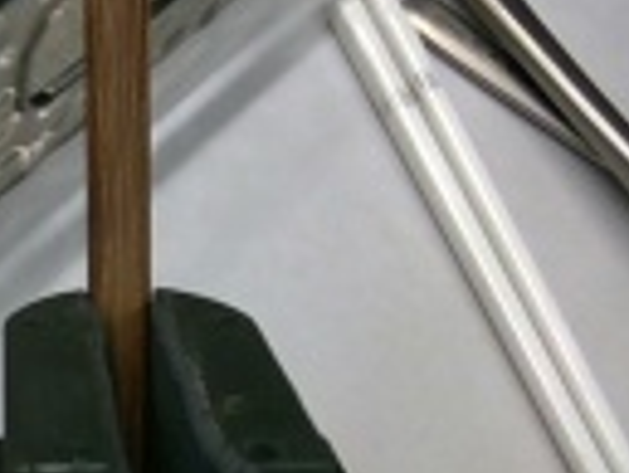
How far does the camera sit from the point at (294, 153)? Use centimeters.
approximately 26.0 cm
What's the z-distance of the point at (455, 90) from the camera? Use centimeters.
approximately 28.4 cm
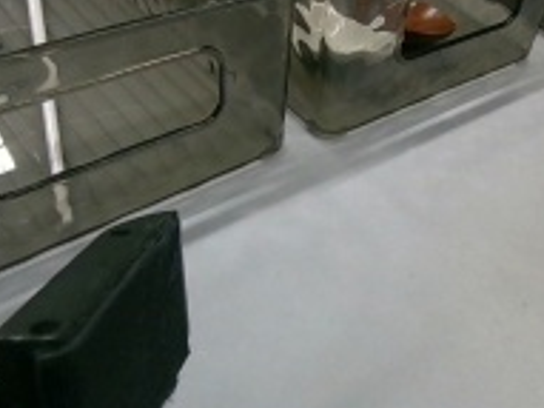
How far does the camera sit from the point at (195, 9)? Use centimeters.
approximately 19.5 cm
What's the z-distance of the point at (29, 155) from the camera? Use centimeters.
approximately 25.5 cm
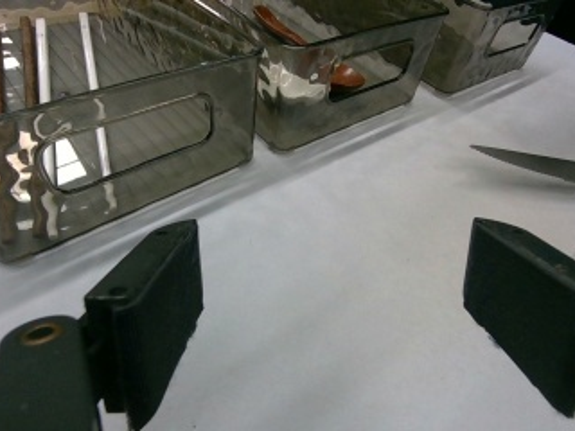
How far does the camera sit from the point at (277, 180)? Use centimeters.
approximately 25.2 cm
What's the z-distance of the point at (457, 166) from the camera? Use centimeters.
approximately 28.3 cm
